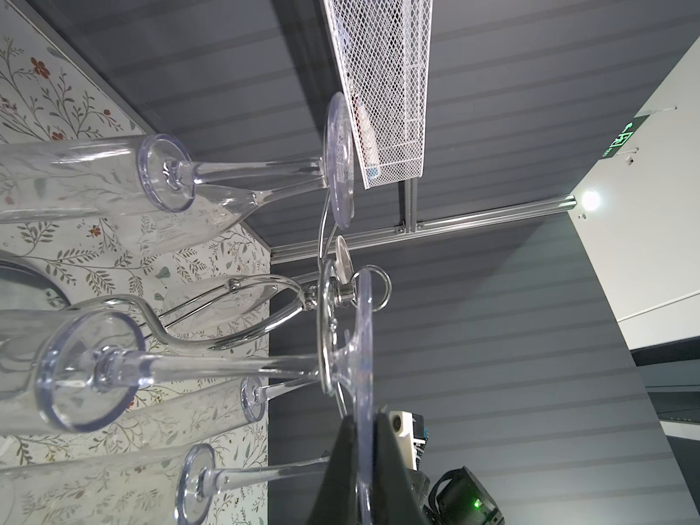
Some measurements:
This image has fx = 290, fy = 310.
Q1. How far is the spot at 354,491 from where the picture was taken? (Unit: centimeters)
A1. I'd estimate 6.4 cm.

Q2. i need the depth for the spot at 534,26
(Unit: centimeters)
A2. Maybe 43.5 cm.

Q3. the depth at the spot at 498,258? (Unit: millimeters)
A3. That's 858 mm.

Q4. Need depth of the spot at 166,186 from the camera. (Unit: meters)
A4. The depth is 0.185 m.

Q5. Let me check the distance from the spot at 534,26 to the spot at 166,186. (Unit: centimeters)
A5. About 55.2 cm.

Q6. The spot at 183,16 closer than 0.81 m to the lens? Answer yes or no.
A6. Yes.

